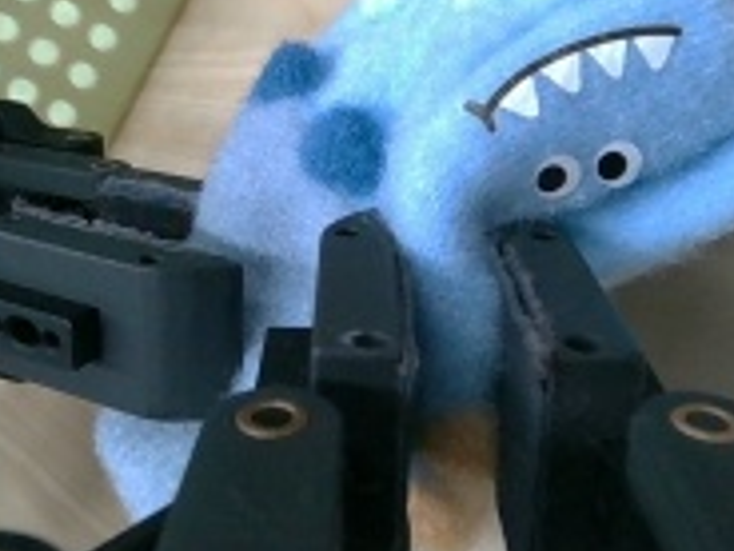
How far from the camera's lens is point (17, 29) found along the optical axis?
10.70 inches

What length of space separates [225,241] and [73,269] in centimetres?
2.1

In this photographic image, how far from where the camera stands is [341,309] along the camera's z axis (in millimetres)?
76

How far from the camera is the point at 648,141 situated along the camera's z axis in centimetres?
8.9

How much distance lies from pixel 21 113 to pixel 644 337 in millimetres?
135

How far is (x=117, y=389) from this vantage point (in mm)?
122

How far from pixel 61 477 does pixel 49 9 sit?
0.15 m

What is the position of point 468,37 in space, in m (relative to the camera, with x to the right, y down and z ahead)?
(0.011, -0.025, 0.092)

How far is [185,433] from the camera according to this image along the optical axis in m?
0.12

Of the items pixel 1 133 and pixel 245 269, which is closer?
pixel 245 269

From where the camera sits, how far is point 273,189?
0.12 meters

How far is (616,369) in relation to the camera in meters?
0.07

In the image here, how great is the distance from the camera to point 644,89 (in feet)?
0.28

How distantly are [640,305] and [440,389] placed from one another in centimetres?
7.7

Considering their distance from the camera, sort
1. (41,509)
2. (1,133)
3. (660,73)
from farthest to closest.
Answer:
1. (41,509)
2. (1,133)
3. (660,73)

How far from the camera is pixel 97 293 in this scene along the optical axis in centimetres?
11.7

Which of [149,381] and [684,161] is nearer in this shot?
[684,161]

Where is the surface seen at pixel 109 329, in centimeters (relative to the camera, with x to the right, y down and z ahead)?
(-3.5, 0.7, 11.9)

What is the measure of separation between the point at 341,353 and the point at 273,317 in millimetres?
45

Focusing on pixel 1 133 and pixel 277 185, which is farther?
pixel 1 133

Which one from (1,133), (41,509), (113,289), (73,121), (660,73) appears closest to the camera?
(660,73)

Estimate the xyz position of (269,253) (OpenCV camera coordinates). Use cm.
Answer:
(-1.3, -0.3, 11.6)
